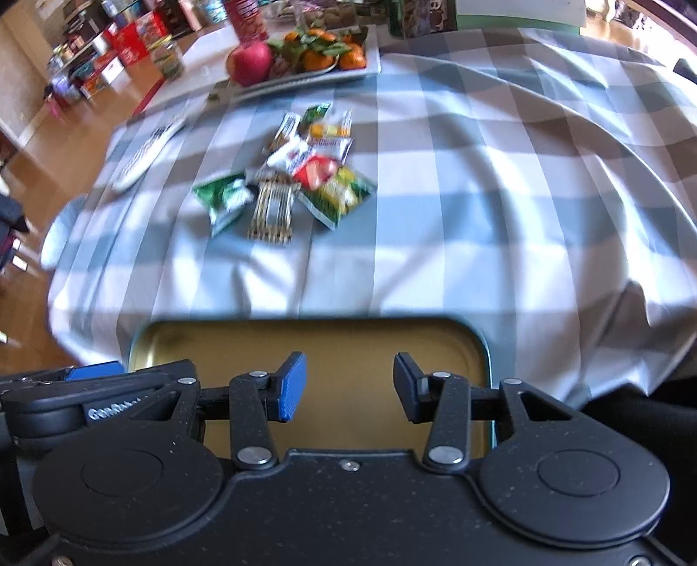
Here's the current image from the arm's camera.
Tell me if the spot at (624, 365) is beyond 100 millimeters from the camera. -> Yes
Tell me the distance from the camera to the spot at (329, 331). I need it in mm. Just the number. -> 266
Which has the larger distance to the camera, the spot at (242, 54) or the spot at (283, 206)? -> spot at (242, 54)
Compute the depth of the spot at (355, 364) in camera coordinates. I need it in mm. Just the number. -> 255
